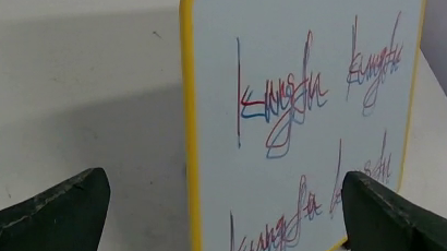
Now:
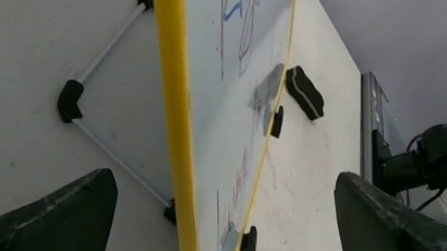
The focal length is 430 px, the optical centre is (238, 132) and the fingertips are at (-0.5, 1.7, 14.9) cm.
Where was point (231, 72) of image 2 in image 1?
[253, 149]
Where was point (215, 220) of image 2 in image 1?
[228, 238]
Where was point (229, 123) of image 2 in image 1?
[251, 180]
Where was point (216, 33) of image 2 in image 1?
[230, 119]
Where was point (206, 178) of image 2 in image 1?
[216, 198]
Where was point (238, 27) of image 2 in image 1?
[263, 127]
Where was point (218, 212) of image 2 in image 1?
[233, 234]
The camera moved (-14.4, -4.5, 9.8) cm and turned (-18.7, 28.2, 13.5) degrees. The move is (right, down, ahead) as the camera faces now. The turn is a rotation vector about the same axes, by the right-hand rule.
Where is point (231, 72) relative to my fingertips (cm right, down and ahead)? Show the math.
Same point in image 1: (253, 149)
Lens distortion: small
Corrected for the turn = (253, 149) rotated by (18.7, -28.2, -13.5) degrees = (7, 21)
Shift in x = 7 - 231 = -224 px
Pixels from centre = 7 - 238 = -231 px
Depth = (focal length × move right - pixels from centre × move ahead) / shift = (430 × (-14.4) - (-231) × 9.8) / (-224) = (-6192 - (-2263.8)) / (-224) = -3928.2 / (-224) = 17.5 cm
Right of the camera = (x - centre x) × depth / focal length = (231 - 238) × 17.5 / 430 = -0.3 cm
Down from the camera = (y - centre y) × depth / focal length = (72 - 132) × 17.5 / 430 = -2.4 cm
Offset = (right, down, depth) - fingertips = (-0.3, -2.4, 17.5) - (-0.5, 1.7, 14.9) = (0.2, -4.1, 2.6) cm
Between the fingers? no
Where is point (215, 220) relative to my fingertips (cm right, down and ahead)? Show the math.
Same point in image 1: (228, 238)
Lens distortion: small
Corrected for the turn = (228, 238) rotated by (18.7, -28.2, -13.5) degrees = (11, 125)
Shift in x = 11 - 215 = -204 px
Pixels from centre = 11 - 238 = -227 px
Depth = (focal length × move right - pixels from centre × move ahead) / shift = (430 × (-14.4) - (-227) × 9.8) / (-204) = (-6192 - (-2224.6)) / (-204) = -3967.4 / (-204) = 19.4 cm
Right of the camera = (x - centre x) × depth / focal length = (215 - 238) × 19.4 / 430 = -1.0 cm
Down from the camera = (y - centre y) × depth / focal length = (220 - 132) × 19.4 / 430 = 4.0 cm
Offset = (right, down, depth) - fingertips = (-1.0, 4.0, 19.4) - (-0.5, 1.7, 14.9) = (-0.5, 2.3, 4.5) cm
Between the fingers? no
